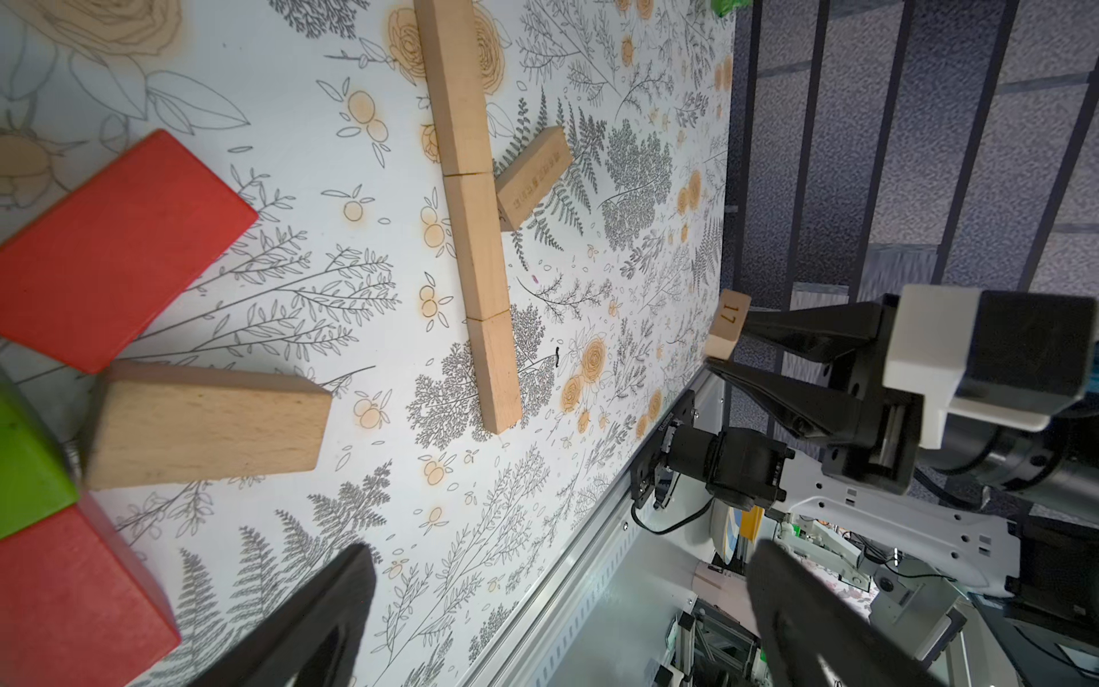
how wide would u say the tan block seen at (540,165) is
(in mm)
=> 28 millimeters
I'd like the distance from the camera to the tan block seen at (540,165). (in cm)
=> 24.6 centimeters
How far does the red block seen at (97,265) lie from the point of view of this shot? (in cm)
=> 9.9 centimeters
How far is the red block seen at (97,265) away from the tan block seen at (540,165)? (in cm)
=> 20.2 centimeters
